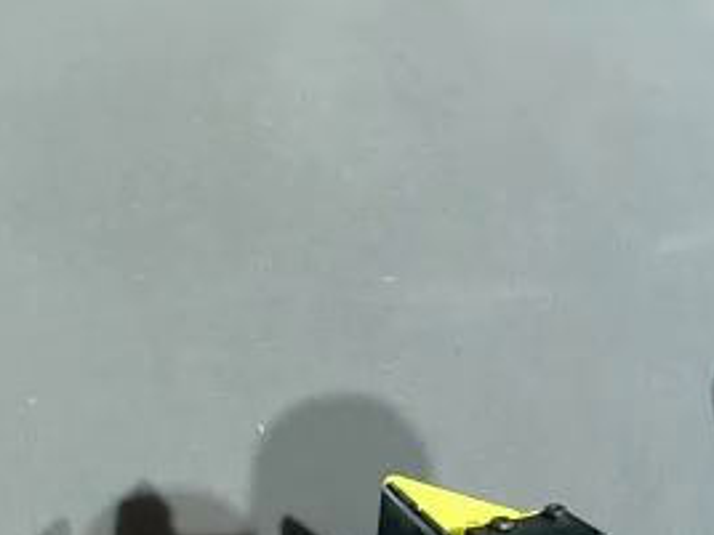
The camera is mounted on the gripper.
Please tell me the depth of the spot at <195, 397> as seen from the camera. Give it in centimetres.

Somewhere near 22.1 centimetres.

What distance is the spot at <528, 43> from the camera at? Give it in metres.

Close to 0.354 metres.

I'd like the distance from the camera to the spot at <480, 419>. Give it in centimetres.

About 24.1 centimetres.

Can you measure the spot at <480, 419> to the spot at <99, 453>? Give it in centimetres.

Around 16.4 centimetres, point to point.

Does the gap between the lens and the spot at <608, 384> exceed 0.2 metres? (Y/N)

Y.

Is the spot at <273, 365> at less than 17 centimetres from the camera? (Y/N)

N.

